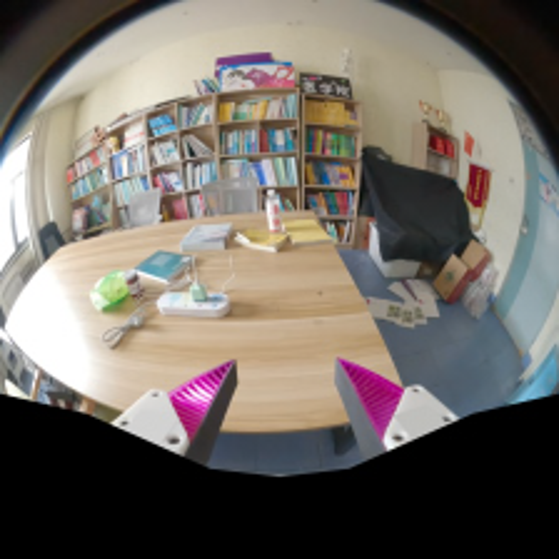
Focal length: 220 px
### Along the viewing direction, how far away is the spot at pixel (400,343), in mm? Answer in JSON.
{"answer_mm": 1308}

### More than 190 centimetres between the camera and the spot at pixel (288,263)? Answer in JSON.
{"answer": false}

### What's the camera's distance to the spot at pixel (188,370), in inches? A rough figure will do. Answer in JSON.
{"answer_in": 17}

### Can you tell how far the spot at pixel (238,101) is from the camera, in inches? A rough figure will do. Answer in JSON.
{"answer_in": 62}

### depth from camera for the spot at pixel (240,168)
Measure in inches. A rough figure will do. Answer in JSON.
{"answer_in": 77}

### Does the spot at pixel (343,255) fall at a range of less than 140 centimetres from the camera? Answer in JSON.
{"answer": false}

